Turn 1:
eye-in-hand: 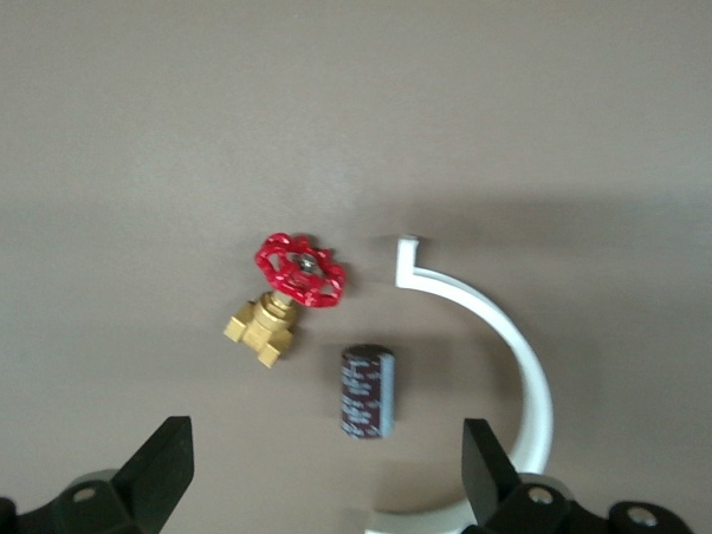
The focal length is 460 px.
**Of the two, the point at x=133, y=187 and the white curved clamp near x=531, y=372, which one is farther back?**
point at x=133, y=187

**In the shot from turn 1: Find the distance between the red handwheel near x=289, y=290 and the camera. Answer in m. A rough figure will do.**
0.23

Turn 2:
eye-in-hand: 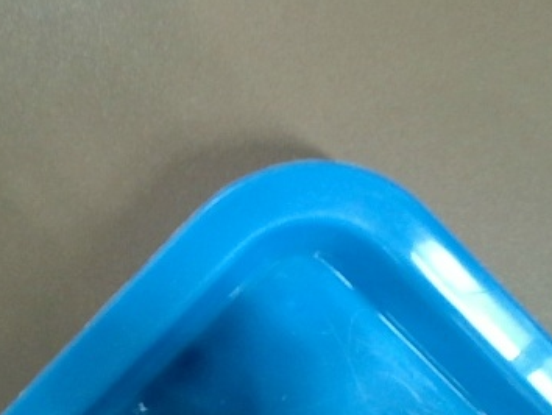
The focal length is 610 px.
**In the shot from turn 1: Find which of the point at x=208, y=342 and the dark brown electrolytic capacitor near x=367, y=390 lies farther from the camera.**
point at x=208, y=342

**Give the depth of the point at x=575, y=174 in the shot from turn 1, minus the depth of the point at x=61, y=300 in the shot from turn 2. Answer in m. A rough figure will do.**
0.08

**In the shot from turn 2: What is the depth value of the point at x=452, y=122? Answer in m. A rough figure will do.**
0.17

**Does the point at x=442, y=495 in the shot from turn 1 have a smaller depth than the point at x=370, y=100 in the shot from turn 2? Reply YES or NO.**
NO

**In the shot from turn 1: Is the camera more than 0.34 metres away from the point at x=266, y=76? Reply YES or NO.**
NO

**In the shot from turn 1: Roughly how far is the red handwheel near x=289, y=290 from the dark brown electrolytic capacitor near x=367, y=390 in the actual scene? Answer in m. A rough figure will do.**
0.07

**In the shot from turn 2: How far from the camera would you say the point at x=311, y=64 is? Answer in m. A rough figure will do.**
0.17

